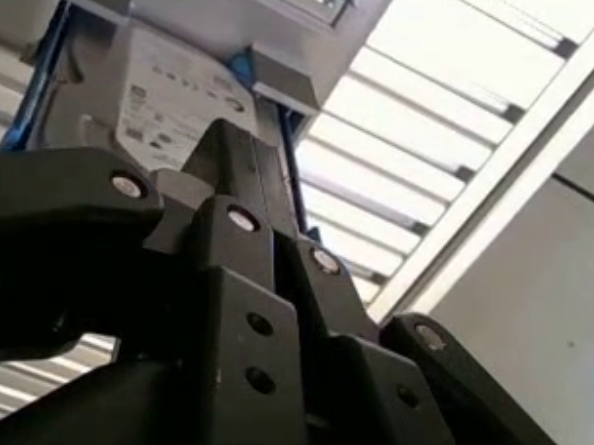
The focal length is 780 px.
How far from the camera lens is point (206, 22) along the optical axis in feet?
1.131

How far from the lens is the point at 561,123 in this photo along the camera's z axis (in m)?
0.408

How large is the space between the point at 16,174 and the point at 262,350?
0.039m

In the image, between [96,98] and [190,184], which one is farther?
[96,98]

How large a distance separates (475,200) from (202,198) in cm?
31.4

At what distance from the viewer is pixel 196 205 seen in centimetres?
12.9

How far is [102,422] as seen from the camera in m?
0.074

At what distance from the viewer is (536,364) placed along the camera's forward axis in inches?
67.34

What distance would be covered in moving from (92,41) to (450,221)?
0.226 meters

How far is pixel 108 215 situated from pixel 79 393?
1.22 inches

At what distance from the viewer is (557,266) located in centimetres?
155.9

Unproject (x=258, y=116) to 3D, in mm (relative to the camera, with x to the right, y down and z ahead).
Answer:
(-17, -45, 327)

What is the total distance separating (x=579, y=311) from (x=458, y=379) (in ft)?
5.337

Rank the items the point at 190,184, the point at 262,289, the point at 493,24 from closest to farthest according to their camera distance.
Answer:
1. the point at 262,289
2. the point at 190,184
3. the point at 493,24

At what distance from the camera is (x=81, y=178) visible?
0.104m

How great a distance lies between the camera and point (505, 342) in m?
1.659

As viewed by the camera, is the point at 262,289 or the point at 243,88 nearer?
the point at 262,289

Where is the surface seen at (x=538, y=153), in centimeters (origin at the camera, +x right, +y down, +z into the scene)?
(12.3, -3.6, 41.7)

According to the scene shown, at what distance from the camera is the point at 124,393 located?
0.262 ft

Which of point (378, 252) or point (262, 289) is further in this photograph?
point (378, 252)

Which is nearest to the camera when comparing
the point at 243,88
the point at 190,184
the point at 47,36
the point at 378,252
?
the point at 190,184

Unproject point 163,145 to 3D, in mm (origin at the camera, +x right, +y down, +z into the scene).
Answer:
(-47, -27, 265)

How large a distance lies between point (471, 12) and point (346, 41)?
6.1cm
